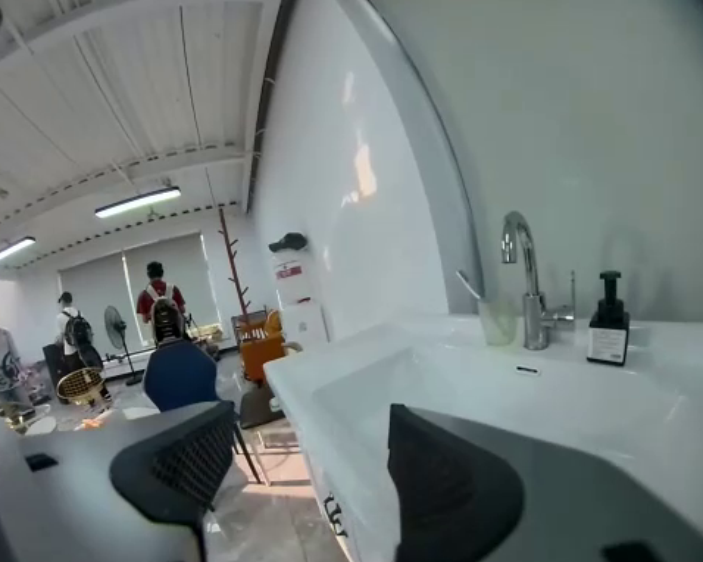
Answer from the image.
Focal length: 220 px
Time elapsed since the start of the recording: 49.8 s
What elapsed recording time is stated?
49.8 seconds
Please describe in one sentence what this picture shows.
The picture shows a white washbasin with a chrome faucet, a clear cup and a black pump bottle, beside a bright room in which two people wearing backpacks stand near covered windows, with parts of a gripper visible in the foreground.
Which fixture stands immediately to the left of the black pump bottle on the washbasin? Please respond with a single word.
Faucet
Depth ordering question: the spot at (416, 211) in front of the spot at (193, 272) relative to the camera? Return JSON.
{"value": true}
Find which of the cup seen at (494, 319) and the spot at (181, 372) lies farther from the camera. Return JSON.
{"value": "spot at (181, 372)"}
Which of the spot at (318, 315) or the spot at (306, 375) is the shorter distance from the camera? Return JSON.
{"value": "spot at (306, 375)"}
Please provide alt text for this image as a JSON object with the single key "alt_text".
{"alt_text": "Wide-angle view of a white sink with a chrome faucet, with chairs and two people wearing backpacks in the room behind it."}
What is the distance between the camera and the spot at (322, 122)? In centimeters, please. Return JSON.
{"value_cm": 104.2}
